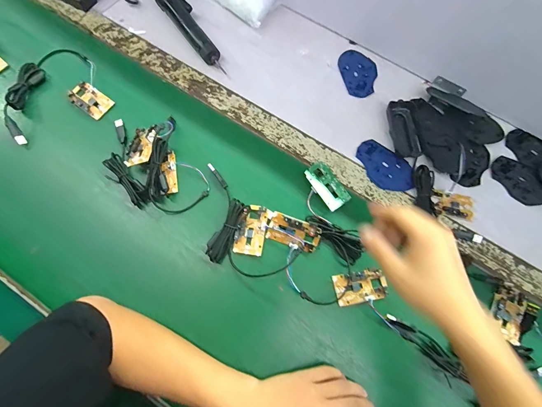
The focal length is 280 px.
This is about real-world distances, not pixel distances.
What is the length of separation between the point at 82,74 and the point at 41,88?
0.254ft

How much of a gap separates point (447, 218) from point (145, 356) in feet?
1.616

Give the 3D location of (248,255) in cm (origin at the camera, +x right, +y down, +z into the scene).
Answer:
(-3.5, 8.0, 43.5)

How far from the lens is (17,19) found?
1.846 ft

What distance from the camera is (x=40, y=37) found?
557 millimetres

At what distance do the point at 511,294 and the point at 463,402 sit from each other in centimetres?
17.2

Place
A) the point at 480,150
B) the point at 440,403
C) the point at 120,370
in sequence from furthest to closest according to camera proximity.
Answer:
the point at 480,150 → the point at 440,403 → the point at 120,370

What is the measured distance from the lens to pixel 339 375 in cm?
37.7

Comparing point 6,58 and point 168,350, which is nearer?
point 168,350

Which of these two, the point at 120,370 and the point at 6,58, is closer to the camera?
the point at 120,370

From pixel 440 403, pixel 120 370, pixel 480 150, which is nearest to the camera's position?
pixel 120 370

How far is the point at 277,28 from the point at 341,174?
13.72 inches

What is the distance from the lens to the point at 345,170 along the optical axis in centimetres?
49.2

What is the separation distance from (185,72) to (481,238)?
0.592 meters

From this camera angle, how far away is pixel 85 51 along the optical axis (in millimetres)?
562

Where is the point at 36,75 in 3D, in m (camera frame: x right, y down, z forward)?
(-0.430, -0.235, 0.522)

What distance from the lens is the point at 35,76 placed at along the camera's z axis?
52.1cm

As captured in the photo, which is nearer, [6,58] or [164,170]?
[164,170]

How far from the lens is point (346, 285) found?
1.392 ft

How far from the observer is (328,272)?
17.20 inches

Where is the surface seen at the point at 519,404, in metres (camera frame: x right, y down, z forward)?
(0.290, 0.234, 0.331)

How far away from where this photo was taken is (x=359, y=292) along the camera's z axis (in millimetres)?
425

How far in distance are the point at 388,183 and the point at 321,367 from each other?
1.005ft
